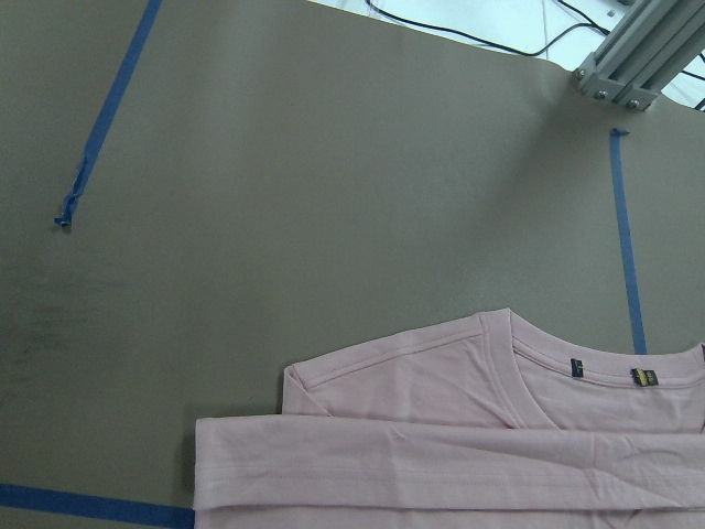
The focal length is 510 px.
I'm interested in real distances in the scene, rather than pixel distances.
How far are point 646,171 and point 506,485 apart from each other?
302 millimetres

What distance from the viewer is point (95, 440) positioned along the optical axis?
0.27 meters

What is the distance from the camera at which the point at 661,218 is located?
425 mm

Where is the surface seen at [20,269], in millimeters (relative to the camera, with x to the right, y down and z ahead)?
(-194, 1, 298)

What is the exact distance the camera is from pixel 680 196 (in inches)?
17.35

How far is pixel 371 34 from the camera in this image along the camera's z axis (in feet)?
1.44

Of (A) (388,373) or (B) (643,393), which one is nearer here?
(A) (388,373)

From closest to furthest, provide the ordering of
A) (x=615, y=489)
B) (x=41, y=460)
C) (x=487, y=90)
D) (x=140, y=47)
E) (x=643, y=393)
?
(x=41, y=460) → (x=615, y=489) → (x=643, y=393) → (x=140, y=47) → (x=487, y=90)

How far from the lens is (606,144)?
44.7 cm

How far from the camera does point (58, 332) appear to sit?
0.946 ft

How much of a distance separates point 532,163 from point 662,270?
0.13 m

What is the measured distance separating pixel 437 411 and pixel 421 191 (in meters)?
0.16

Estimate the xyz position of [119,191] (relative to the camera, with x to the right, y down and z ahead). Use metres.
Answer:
(-0.151, -0.049, 0.332)

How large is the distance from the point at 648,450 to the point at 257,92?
1.216ft

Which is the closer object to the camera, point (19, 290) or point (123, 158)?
point (19, 290)

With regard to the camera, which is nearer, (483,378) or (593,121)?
(483,378)

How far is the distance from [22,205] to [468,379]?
29.9cm

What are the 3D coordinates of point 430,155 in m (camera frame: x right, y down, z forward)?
(0.060, -0.087, 0.399)

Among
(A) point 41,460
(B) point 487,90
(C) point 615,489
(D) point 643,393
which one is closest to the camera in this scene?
(A) point 41,460

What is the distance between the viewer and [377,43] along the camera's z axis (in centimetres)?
43.7

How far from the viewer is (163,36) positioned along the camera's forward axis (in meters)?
0.39

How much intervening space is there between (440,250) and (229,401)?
0.575 feet

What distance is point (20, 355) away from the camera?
27.9cm
